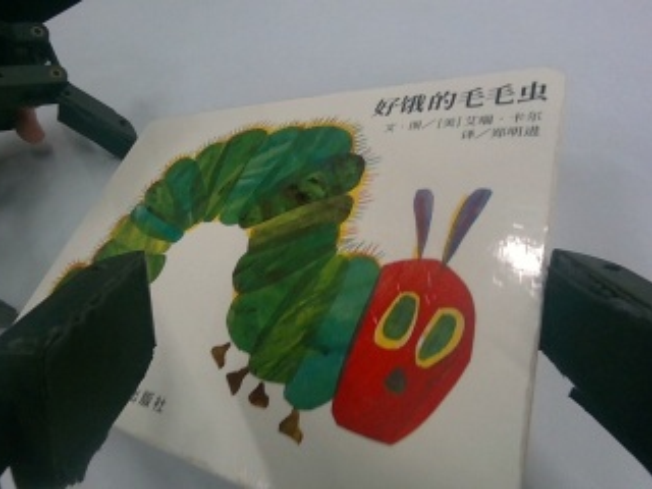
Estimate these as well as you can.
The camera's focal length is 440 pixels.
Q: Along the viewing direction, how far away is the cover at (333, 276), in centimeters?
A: 11.3 centimeters.
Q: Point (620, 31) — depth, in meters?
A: 0.202 meters.
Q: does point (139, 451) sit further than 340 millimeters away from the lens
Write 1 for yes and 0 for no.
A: 0
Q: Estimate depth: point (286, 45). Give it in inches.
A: 9.8 inches.
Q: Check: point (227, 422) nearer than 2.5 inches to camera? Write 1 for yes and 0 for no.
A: 0
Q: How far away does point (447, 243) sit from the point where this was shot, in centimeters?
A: 10.1 centimeters.
